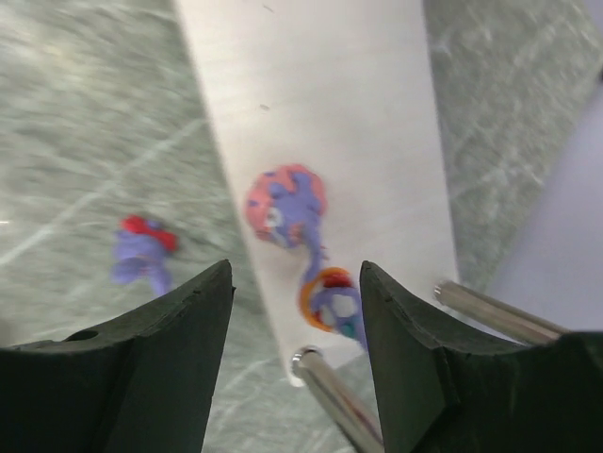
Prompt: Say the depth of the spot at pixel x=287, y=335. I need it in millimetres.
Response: 308

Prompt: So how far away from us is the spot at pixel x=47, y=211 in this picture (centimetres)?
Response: 27.8

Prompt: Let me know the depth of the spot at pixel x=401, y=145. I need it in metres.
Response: 0.324

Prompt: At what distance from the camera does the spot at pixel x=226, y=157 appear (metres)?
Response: 0.263

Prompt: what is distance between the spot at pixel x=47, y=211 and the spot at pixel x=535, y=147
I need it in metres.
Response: 0.556

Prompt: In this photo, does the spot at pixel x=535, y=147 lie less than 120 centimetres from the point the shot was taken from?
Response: yep

